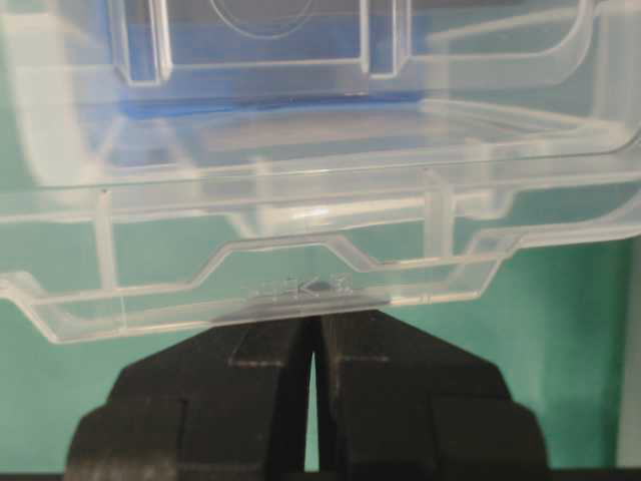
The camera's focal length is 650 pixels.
[INFO] the spot at pixel x=543, y=254 range from camera (centimeters): 40.6
[INFO] lens-to-spot at pixel x=580, y=357 distance (centimeters): 43.1
[INFO] the spot at pixel x=567, y=402 to the spot at pixel x=33, y=392 depth separation (centimeters): 8.8
[INFO] estimated depth of the spot at pixel x=590, y=346 (centimeters): 42.9
